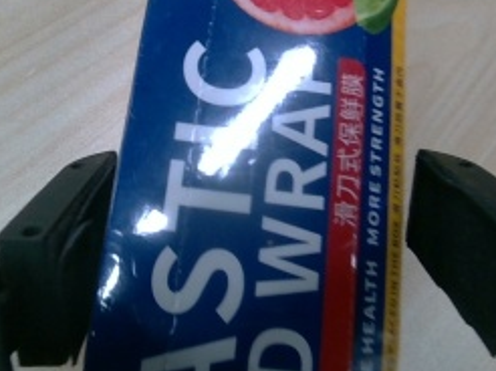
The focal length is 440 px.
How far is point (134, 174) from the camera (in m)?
0.069
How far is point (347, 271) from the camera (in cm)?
6.9
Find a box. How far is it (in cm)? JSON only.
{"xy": [249, 297], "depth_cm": 6.6}
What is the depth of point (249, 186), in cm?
7.0
